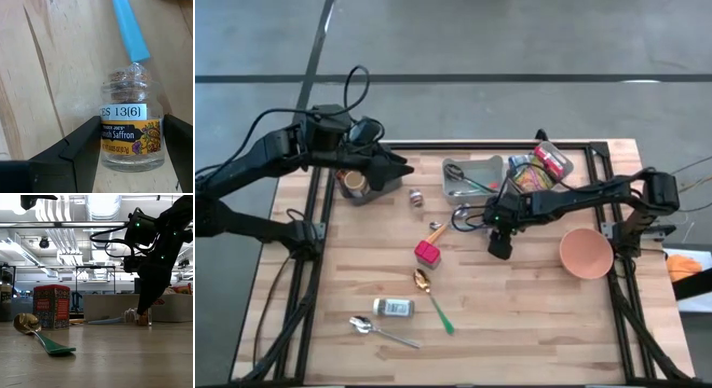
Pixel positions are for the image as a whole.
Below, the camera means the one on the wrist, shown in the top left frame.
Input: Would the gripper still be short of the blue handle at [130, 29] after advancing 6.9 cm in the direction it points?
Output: nope
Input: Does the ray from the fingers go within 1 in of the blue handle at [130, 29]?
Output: nope
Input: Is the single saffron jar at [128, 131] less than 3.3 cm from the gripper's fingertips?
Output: yep
